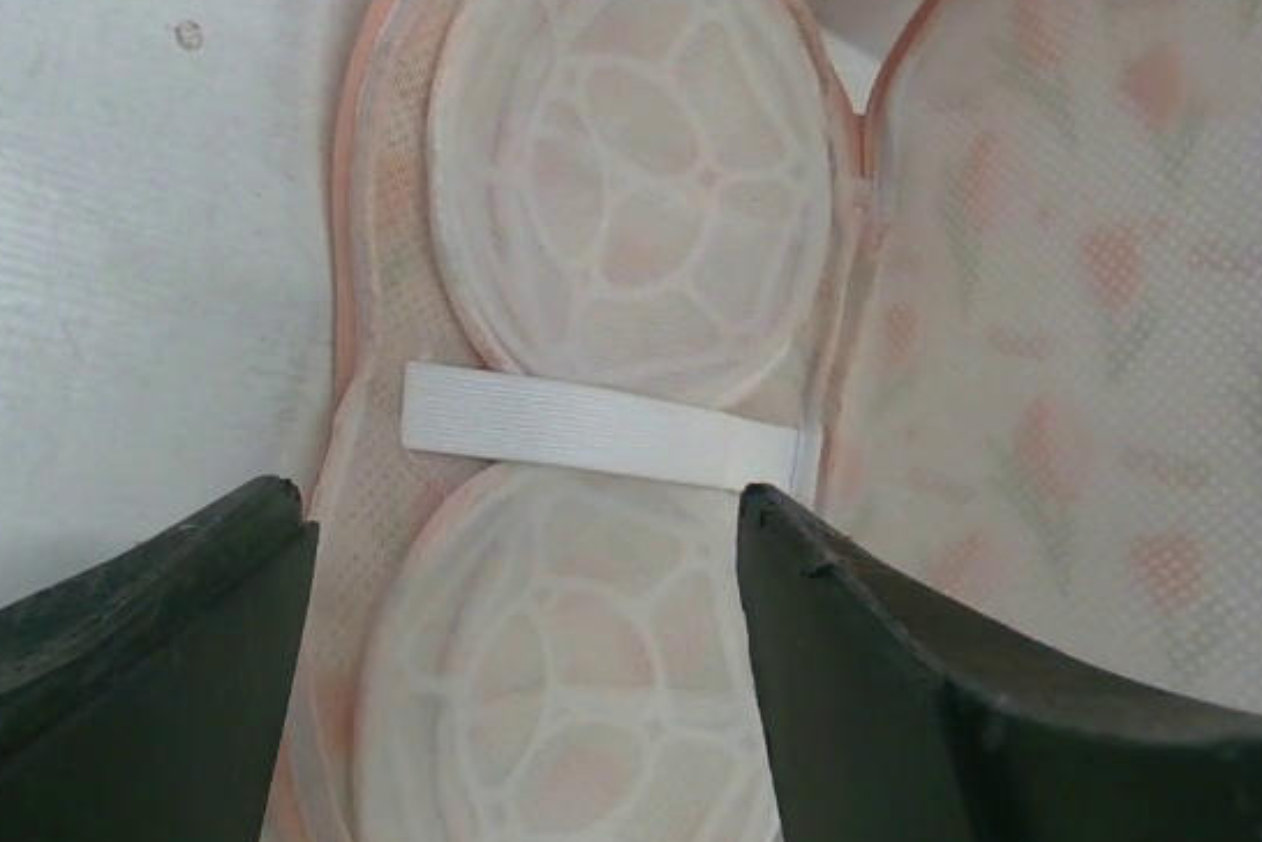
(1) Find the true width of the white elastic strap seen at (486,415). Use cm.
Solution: That'd be about 2.2 centimeters.
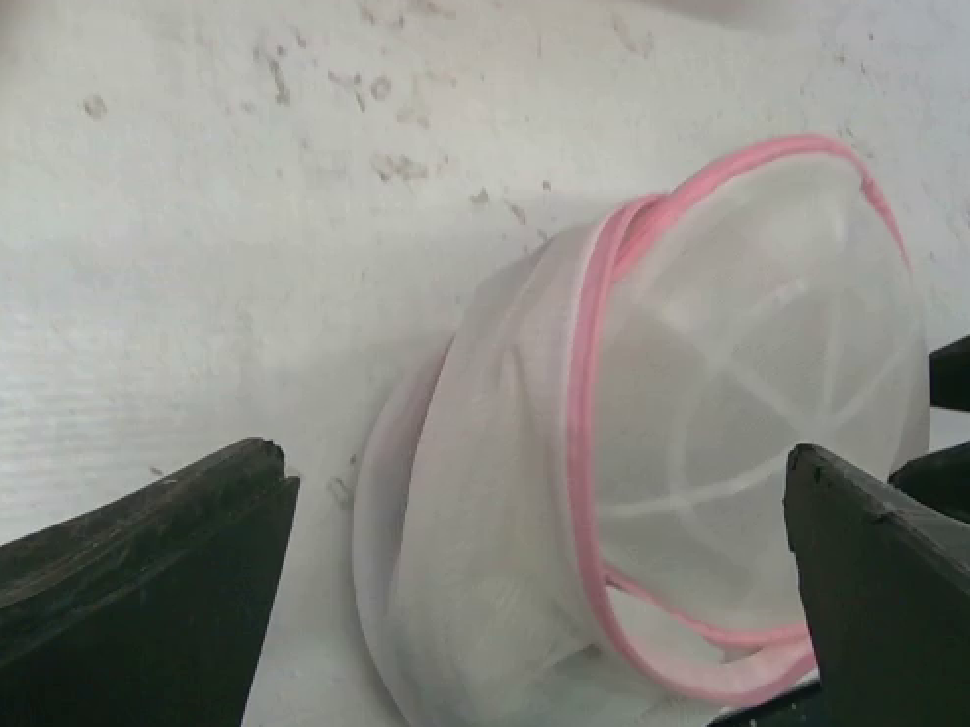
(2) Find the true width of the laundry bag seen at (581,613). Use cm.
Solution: That'd be about 19.5 centimeters.
